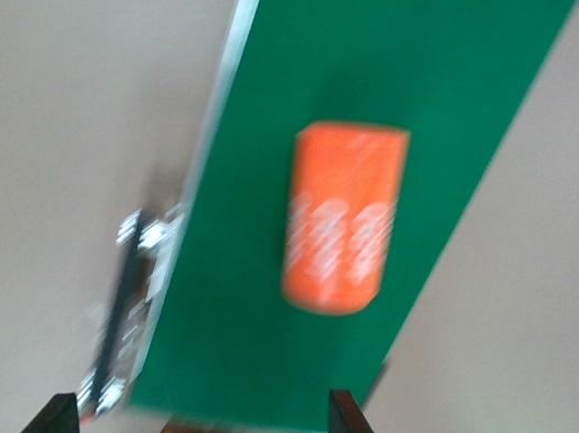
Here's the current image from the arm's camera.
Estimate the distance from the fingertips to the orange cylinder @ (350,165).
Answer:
around 4.6 inches
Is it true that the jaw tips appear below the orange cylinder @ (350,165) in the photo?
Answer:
yes
